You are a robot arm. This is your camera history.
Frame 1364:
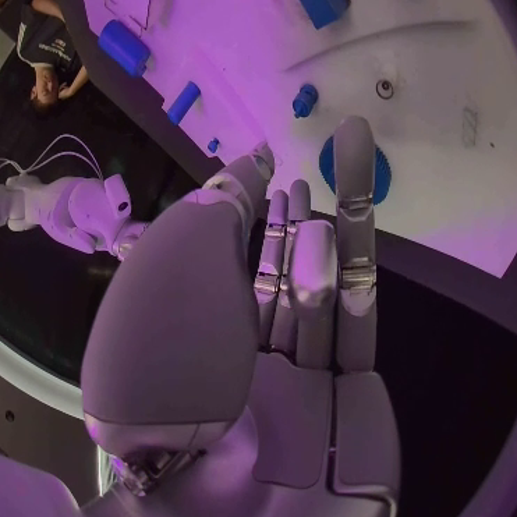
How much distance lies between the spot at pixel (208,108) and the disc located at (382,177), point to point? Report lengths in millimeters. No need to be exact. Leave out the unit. 181
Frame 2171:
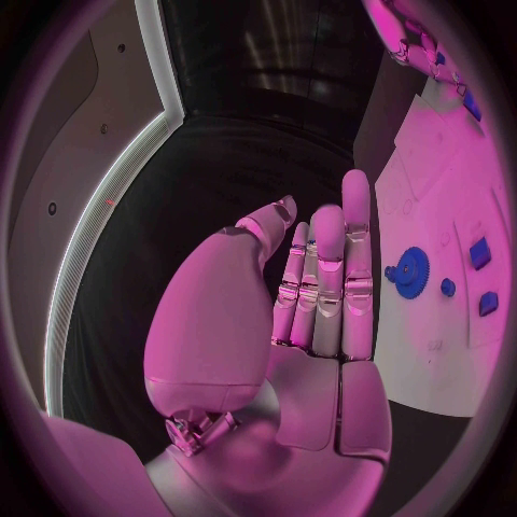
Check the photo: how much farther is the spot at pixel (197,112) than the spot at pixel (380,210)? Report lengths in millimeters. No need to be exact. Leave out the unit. 857
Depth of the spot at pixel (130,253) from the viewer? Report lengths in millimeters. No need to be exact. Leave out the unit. 693
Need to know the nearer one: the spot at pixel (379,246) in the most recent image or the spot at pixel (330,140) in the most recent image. spot at pixel (379,246) in the most recent image
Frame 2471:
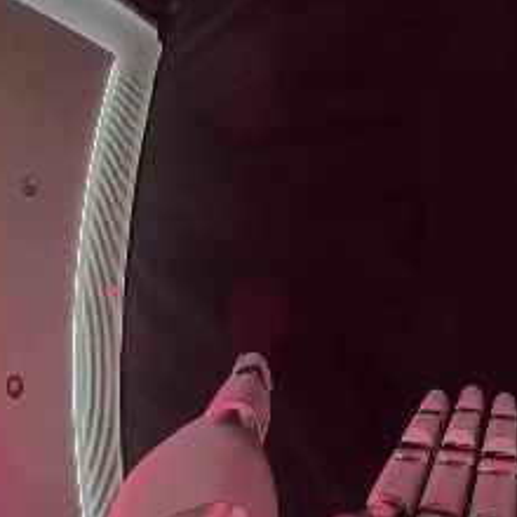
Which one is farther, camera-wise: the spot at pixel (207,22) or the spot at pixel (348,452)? spot at pixel (207,22)
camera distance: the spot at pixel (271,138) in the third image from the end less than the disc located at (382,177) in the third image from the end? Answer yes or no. No.
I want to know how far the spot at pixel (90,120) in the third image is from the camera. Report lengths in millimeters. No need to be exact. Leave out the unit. 1343
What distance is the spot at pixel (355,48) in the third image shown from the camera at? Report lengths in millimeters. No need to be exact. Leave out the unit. 752
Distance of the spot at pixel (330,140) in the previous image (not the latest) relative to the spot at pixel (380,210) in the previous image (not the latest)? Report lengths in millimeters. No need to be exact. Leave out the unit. 995
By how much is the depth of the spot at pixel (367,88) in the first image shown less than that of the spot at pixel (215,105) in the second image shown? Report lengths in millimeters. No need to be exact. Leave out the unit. 954
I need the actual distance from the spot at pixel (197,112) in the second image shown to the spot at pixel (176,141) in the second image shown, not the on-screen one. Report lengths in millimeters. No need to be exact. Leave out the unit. 387
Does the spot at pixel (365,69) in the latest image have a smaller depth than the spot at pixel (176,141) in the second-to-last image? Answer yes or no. Yes.
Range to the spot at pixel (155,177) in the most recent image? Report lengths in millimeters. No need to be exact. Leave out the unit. 1296
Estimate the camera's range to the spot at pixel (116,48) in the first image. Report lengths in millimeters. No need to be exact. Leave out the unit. 114
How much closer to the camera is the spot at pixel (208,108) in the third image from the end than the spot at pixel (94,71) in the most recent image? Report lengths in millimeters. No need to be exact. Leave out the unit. 1174
